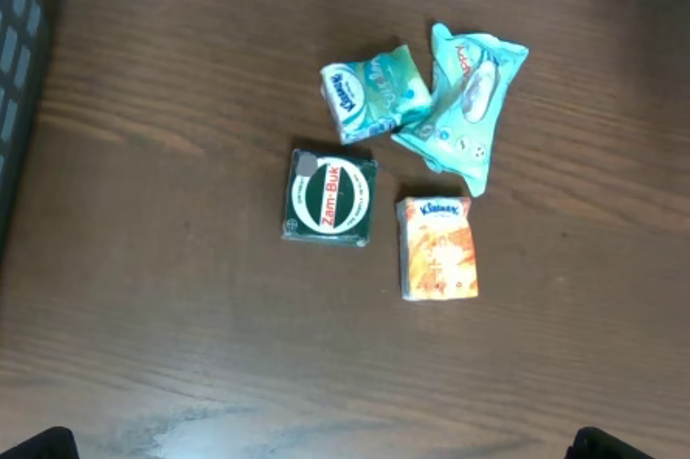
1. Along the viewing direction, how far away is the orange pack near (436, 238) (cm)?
36 cm
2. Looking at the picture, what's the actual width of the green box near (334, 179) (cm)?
6 cm
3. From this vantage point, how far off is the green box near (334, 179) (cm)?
36 cm
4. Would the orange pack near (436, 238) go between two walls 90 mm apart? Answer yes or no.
yes
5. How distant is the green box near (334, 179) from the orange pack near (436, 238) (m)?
0.08 m
